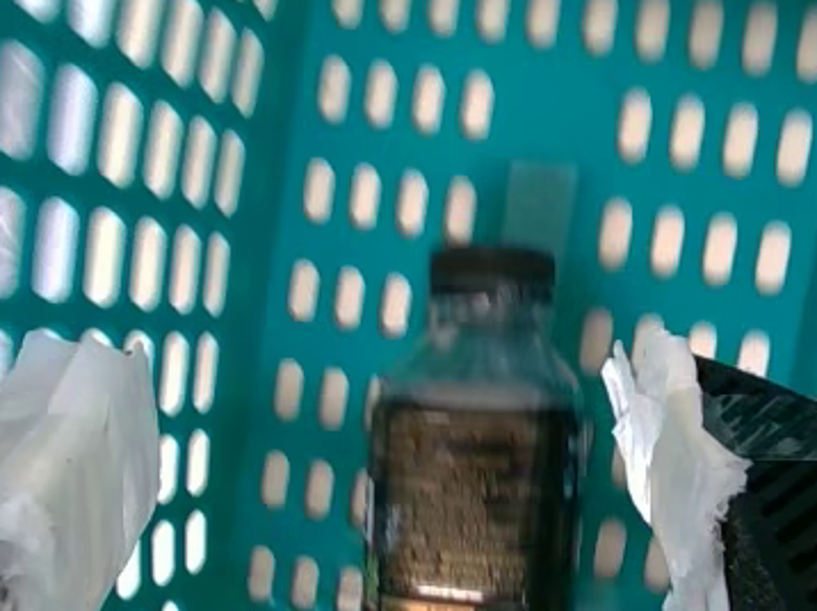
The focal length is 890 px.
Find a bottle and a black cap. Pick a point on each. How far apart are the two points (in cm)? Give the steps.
Bottle: at (478, 418), depth ≈ 25.2 cm
Black cap: at (457, 267), depth ≈ 26.7 cm
Gap across the image ≈ 4.5 cm
Depth gap = 26.7 − 25.2 = 1.5 cm
Total distance = √(gap across the image² + depth gap²) = √(4.5² + 1.5²) = 4.7 cm
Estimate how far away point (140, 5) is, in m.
0.250
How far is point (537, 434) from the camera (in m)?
0.253
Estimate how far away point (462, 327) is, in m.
0.266
